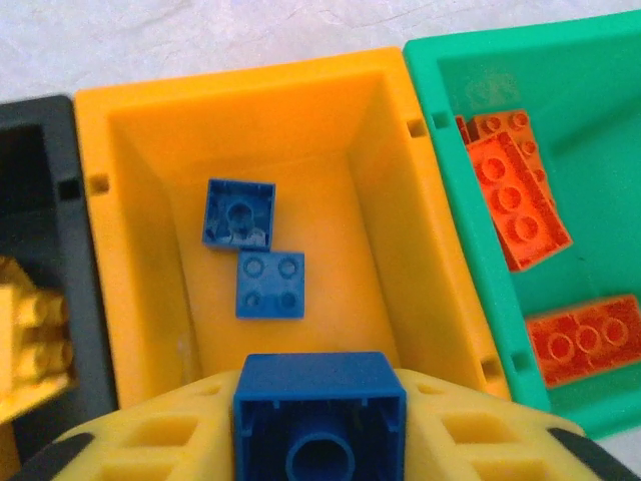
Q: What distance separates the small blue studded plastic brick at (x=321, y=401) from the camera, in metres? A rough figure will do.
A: 0.08 m
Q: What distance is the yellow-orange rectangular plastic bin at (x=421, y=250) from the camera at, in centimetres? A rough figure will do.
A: 15 cm
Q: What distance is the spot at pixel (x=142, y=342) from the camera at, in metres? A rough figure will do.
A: 0.12 m
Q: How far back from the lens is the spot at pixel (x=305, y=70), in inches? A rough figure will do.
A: 6 in
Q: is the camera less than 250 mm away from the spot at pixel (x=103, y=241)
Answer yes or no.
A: Yes
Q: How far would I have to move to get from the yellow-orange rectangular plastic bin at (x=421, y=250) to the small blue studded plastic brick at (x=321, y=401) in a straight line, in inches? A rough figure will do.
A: 3 in
